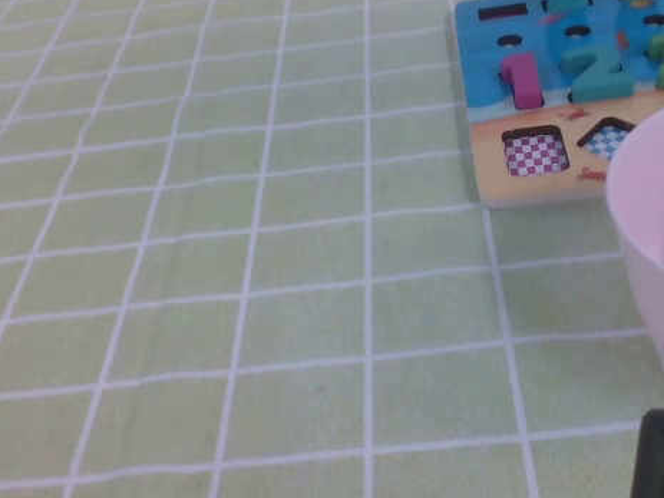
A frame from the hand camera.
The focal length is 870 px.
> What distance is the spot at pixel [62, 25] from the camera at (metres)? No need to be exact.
Somewhere near 0.64 metres.
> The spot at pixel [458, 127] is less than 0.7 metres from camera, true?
Yes
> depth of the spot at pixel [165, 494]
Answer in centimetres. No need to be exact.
Approximately 30 centimetres.
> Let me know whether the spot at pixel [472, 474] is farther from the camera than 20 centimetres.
Yes
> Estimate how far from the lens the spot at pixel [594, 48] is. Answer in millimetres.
Roughly 445 millimetres.
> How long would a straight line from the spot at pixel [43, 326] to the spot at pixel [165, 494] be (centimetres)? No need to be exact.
Approximately 12 centimetres.
